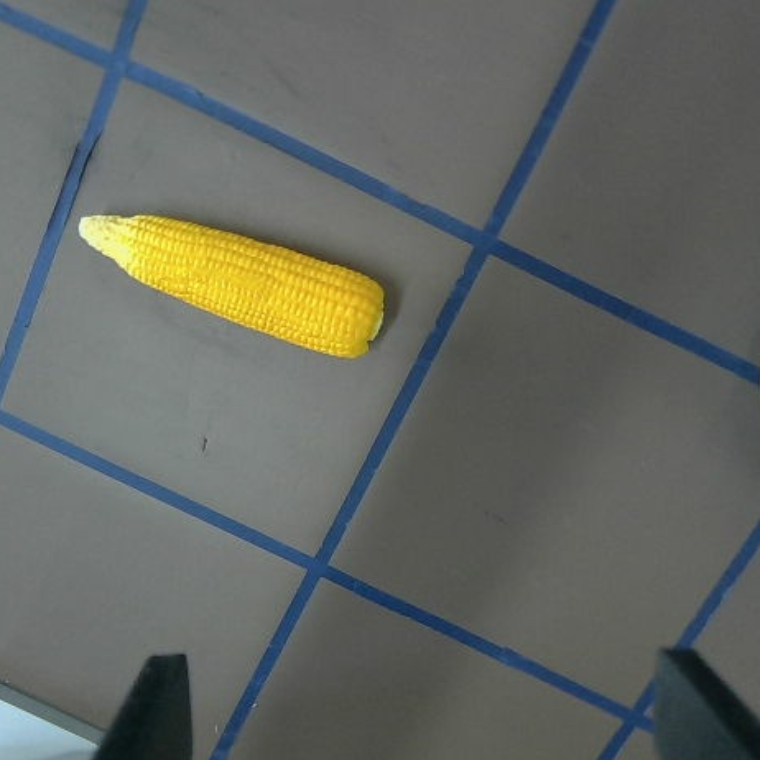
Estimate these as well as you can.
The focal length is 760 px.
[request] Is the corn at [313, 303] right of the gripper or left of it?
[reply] left
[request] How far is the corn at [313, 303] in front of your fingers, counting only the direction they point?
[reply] 27.3 cm
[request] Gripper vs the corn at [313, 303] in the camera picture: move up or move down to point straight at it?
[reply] up
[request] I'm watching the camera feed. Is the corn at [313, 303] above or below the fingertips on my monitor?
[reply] above
